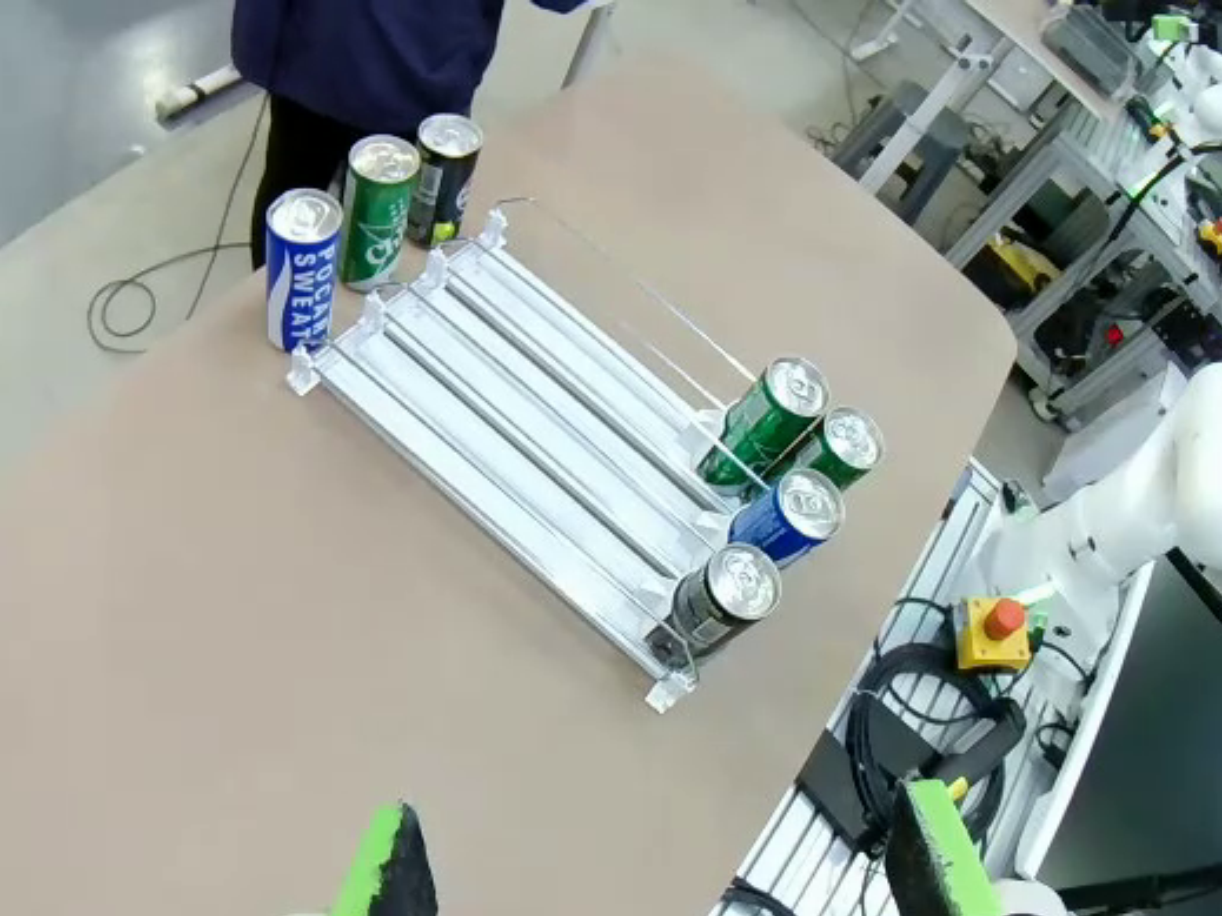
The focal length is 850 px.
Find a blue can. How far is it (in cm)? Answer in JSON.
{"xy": [792, 519], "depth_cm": 54.2}
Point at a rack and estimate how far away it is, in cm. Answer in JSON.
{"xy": [479, 370], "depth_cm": 66.4}
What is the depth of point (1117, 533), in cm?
78.8
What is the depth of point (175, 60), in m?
1.84
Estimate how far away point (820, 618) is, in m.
0.70
